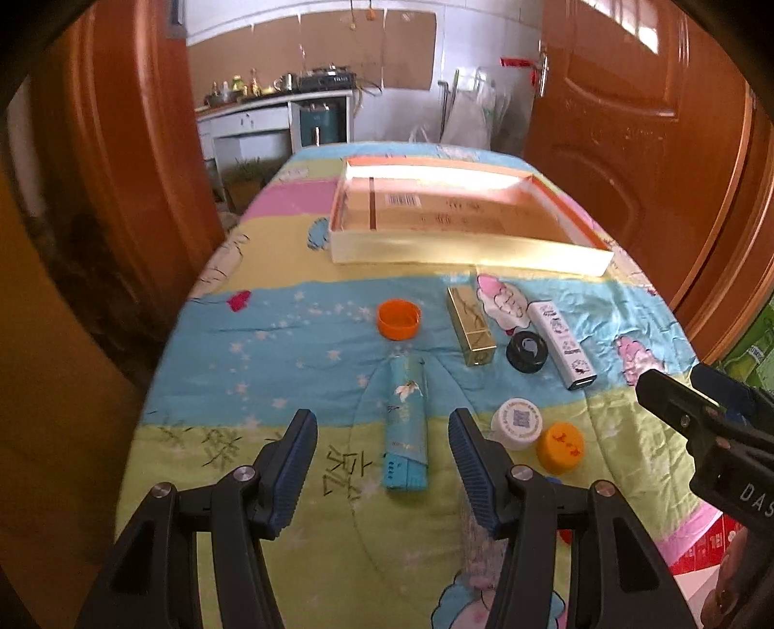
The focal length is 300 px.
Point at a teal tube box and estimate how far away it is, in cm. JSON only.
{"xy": [405, 421], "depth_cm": 15.6}
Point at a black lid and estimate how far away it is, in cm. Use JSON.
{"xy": [527, 351], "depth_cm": 18.4}
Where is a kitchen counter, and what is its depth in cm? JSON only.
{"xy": [275, 112], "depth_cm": 119.4}
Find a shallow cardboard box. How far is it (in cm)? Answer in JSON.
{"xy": [464, 249], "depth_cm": 24.7}
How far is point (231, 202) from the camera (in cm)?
161.2
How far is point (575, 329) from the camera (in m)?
0.212
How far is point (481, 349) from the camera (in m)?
0.180
